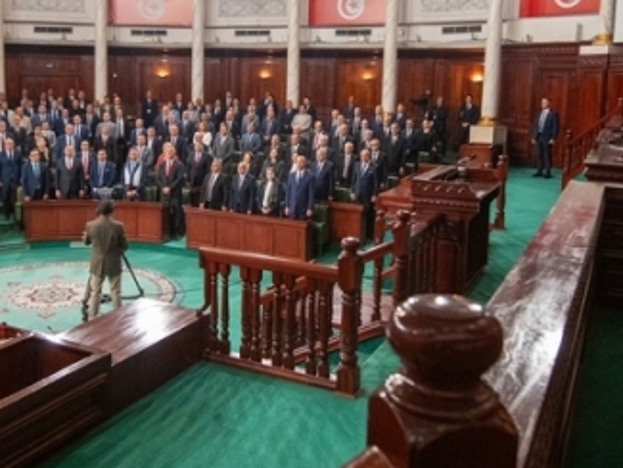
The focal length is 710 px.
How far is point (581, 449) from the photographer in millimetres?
2503

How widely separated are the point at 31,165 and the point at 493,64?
987cm

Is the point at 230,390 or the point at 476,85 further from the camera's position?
the point at 476,85

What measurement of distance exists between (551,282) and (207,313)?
2.78 meters

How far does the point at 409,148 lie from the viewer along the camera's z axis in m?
12.7

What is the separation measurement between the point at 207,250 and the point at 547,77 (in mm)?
12989

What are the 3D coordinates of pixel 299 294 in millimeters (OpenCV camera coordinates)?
(-73, 379, 4519)

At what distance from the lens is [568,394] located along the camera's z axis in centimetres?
208

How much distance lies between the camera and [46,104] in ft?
52.4

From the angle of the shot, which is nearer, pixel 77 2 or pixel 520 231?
pixel 520 231

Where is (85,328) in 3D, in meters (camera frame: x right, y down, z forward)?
(-1.33, 0.55, 4.19)

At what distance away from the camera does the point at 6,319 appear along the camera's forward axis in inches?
315

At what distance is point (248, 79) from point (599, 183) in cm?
1627

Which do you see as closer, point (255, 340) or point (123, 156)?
point (255, 340)

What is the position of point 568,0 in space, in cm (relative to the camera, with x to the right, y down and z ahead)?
(539, -489, 1466)

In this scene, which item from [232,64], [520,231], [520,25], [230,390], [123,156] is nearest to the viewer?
[230,390]

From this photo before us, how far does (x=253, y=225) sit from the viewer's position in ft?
32.8

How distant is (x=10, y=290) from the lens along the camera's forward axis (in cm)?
901

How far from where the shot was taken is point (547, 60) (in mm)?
15484

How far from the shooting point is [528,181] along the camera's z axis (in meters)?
12.9

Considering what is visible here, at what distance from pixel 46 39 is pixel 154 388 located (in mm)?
16376

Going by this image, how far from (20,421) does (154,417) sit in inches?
29.2

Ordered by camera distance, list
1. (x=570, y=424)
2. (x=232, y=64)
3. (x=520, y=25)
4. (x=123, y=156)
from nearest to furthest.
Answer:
1. (x=570, y=424)
2. (x=123, y=156)
3. (x=520, y=25)
4. (x=232, y=64)
